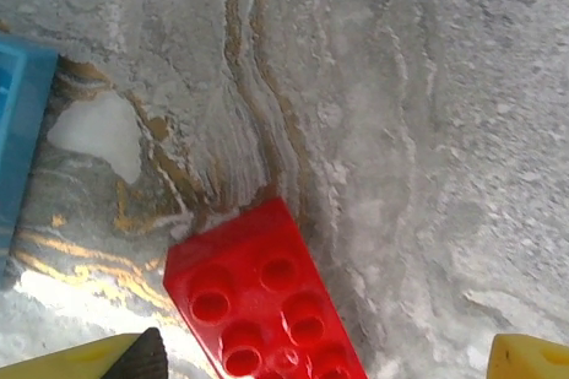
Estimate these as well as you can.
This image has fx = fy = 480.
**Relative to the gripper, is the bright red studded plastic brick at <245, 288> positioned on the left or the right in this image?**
left

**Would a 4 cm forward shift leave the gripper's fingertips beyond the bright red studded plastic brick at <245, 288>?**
Yes.

